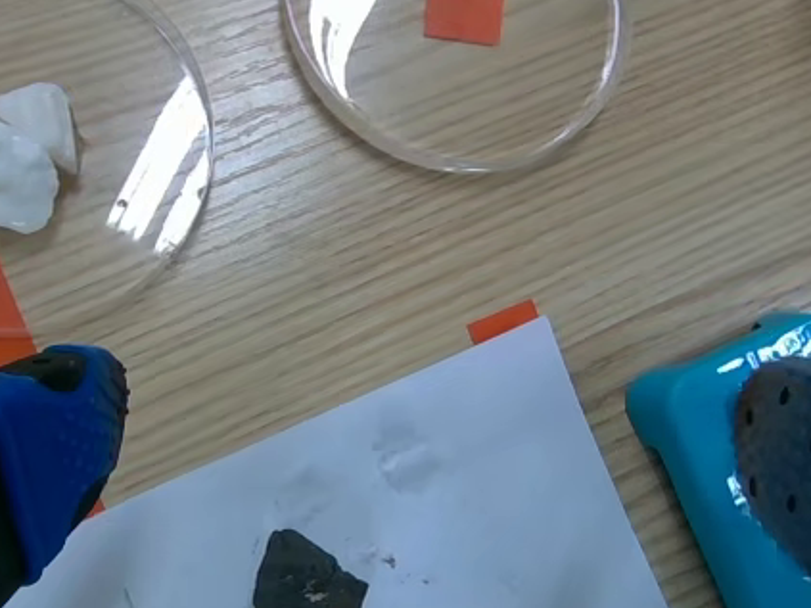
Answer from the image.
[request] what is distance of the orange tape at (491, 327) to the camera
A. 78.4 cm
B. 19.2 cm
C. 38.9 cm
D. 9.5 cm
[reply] B.
